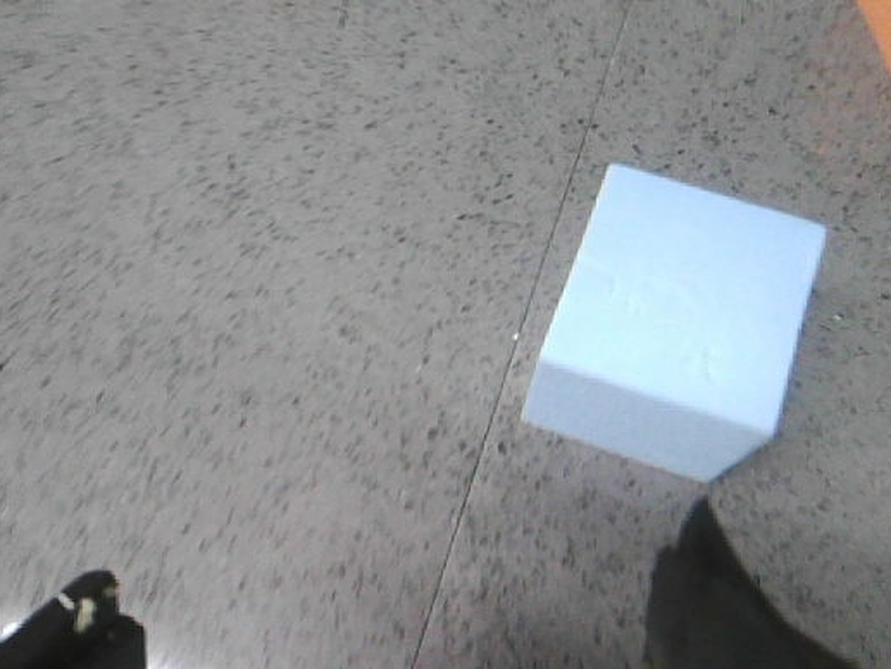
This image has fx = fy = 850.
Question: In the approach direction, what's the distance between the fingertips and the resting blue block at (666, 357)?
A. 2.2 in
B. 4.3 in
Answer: B

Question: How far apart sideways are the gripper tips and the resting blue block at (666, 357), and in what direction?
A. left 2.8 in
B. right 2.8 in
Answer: B

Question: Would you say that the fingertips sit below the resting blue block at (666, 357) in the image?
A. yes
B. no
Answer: A

